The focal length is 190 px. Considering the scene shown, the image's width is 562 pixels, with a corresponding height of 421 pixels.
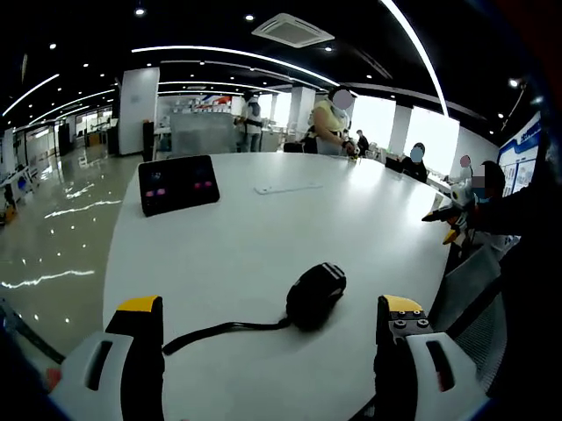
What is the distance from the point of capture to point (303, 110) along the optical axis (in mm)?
5754

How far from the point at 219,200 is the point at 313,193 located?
0.343 meters

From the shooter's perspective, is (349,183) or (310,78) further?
(310,78)

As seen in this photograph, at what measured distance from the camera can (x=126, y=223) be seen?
0.366m

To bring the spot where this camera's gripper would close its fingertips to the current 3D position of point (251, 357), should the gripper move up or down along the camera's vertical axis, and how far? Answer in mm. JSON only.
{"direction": "down", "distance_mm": 124}

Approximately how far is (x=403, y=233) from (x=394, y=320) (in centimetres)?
57.0

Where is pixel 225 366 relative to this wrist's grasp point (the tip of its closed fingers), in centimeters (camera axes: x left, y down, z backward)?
(6.5, 12.9, -4.8)

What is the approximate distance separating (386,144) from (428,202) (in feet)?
16.872

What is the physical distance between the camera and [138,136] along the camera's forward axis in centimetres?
330.1

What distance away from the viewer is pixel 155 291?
236mm

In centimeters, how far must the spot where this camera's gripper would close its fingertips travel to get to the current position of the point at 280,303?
17.1

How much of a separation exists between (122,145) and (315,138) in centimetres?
443.1

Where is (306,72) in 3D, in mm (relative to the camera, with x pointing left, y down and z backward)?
(-860, -3864, -3962)

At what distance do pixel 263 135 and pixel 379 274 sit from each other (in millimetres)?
3254

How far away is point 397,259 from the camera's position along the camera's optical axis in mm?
390

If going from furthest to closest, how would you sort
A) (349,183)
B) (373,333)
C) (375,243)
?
(349,183) > (375,243) > (373,333)

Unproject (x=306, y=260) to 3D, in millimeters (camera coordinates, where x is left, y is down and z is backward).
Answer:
(-63, 96, -361)

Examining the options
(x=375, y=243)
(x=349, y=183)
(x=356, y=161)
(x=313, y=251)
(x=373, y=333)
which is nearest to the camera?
(x=373, y=333)

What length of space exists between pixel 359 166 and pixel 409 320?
151.5 centimetres

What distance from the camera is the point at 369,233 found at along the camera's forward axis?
0.482 meters

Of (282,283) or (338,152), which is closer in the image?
(282,283)

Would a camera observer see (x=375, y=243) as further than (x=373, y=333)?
Yes

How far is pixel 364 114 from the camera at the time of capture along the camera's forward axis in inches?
204.89

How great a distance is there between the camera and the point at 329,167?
1109mm

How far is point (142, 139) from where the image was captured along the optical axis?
11.201ft

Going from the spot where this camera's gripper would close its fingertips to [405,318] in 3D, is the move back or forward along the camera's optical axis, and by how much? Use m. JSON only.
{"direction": "back", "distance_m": 0.050}

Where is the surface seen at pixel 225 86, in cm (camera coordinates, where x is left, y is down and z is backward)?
(173.9, -439.5, -516.9)
